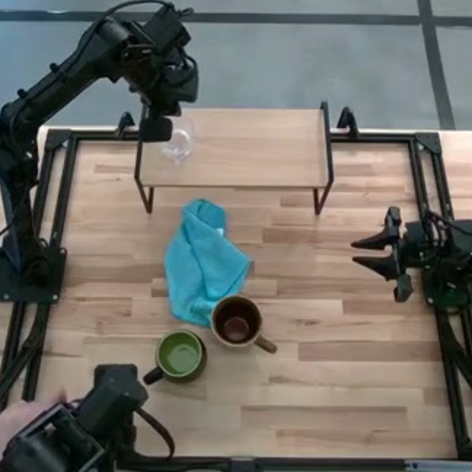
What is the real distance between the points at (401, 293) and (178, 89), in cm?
53.4
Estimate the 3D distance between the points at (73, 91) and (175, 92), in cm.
18.6
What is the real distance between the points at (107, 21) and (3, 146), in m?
0.255
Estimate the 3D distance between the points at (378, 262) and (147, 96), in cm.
52.1
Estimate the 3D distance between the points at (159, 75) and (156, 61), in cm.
8.5
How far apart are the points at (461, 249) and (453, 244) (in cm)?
1.5
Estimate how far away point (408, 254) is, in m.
0.847
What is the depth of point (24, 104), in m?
0.692
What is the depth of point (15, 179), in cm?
72.7
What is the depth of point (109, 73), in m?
0.729
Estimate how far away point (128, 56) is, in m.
0.716
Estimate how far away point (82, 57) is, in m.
0.706
